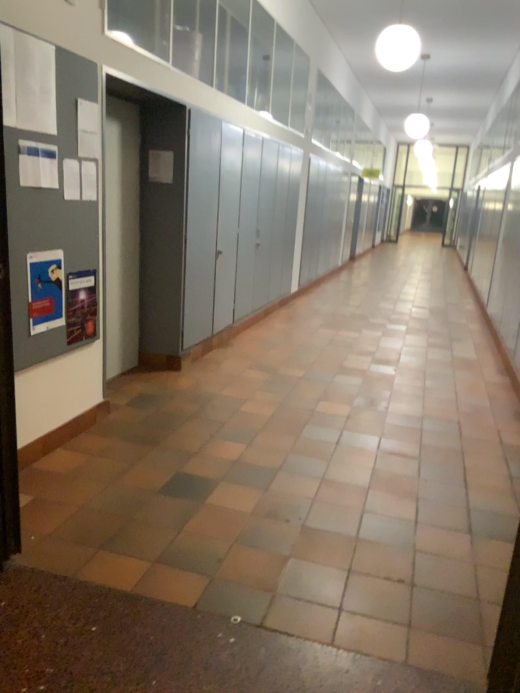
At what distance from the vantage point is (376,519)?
9.10ft

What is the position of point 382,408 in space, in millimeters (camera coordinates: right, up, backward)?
(918, -522, -4277)

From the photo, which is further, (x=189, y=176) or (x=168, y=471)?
(x=189, y=176)

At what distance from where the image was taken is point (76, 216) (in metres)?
3.18

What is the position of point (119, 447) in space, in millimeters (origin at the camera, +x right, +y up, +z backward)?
(-818, -631, -3354)

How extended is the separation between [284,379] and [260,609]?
279 centimetres

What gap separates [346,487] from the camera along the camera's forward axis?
3076 mm

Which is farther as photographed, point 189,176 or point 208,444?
point 189,176

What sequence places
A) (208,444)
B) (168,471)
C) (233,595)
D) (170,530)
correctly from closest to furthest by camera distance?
1. (233,595)
2. (170,530)
3. (168,471)
4. (208,444)

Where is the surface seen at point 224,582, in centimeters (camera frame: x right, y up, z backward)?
(-13, -95, -224)

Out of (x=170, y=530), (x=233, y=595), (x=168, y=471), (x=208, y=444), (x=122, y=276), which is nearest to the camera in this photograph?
(x=233, y=595)

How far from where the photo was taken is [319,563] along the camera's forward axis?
240cm

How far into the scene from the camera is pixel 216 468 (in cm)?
319

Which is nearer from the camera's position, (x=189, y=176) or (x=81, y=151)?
(x=81, y=151)

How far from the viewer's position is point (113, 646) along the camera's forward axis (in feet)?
6.19

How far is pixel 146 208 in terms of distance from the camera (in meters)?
4.73

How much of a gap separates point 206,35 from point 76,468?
3713 mm

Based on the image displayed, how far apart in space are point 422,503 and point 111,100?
3401mm

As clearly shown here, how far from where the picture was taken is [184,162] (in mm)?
4570

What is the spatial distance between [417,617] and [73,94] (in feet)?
9.74

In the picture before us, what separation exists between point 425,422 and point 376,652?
234cm

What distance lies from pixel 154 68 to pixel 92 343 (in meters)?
1.91

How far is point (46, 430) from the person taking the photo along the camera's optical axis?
10.5ft
